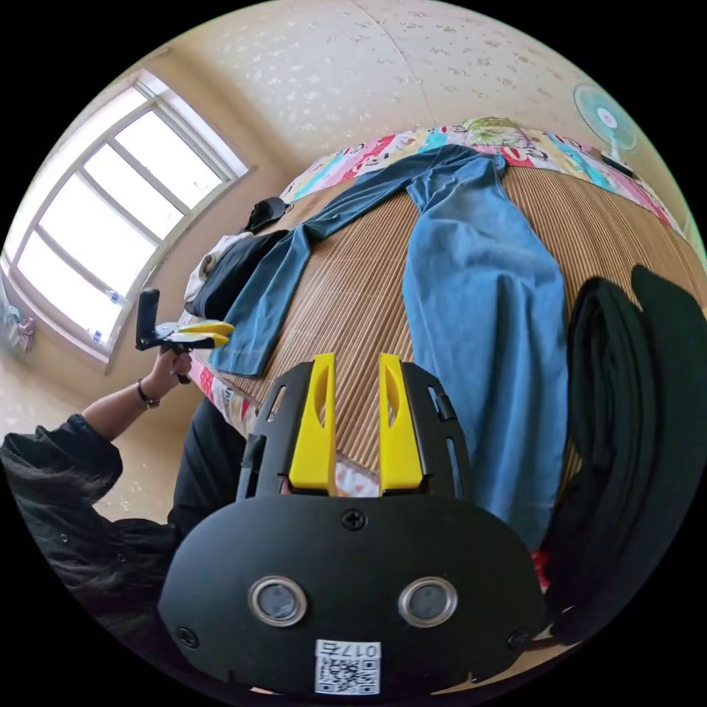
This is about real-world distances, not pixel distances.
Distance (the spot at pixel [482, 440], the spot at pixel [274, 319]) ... 0.430 m
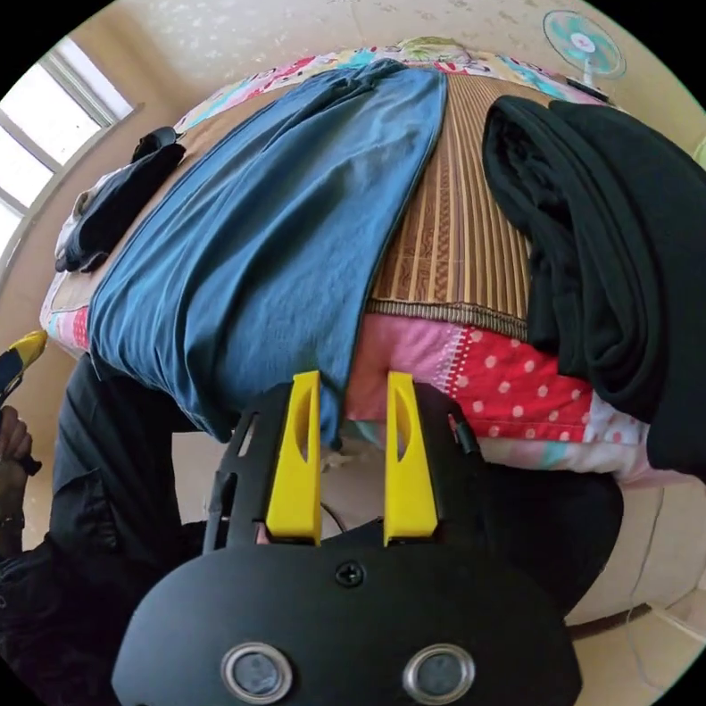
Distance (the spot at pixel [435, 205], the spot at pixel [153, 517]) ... 0.596 m
